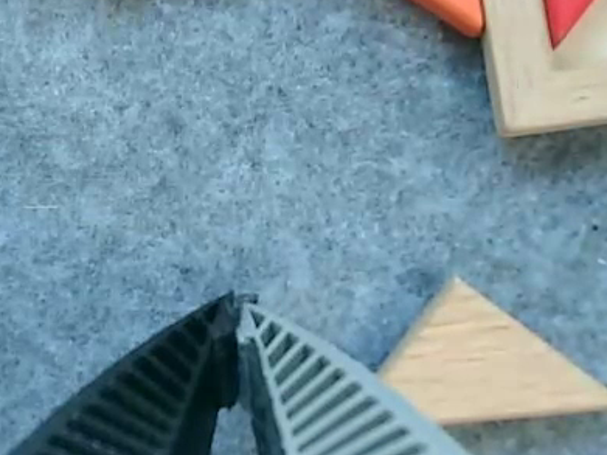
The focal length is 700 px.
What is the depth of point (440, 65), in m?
0.126
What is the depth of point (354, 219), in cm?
12.6
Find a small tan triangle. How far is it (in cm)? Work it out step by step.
Location: (466, 364)
Edge pixels: (477, 421), (540, 337)
Apparent span = sqrt((540 - 477)^2 + (421 - 337)^2) = 105 px
Real span: about 1.7 cm
Distance = focal length * real span / apparent span = 700 * 1.7 / 105 = 11.3 cm
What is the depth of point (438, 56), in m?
0.126
